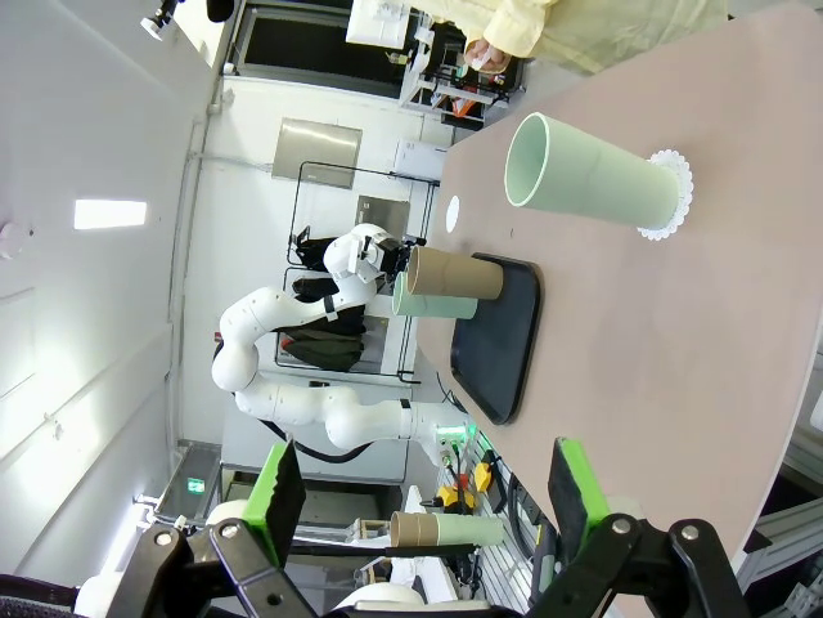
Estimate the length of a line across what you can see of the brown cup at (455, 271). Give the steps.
Actual size ≈ 7.0 cm
Opposite edges: (454, 295), (457, 254)
Size in pixels = √((457 − 454)² + (295 − 254)²) = 41 px
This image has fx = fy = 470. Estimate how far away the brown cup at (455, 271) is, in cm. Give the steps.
Depth = focal length × actual size ÷ size in pixels = 470 × 7.0 ÷ 41 = 80.2 cm
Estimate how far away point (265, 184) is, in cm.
424.6
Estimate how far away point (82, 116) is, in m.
1.86
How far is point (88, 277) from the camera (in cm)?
233.5
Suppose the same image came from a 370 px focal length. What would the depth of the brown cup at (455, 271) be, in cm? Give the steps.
Depth = focal length × actual size ÷ size in pixels = 370 × 7.0 ÷ 41 = 63.2 cm
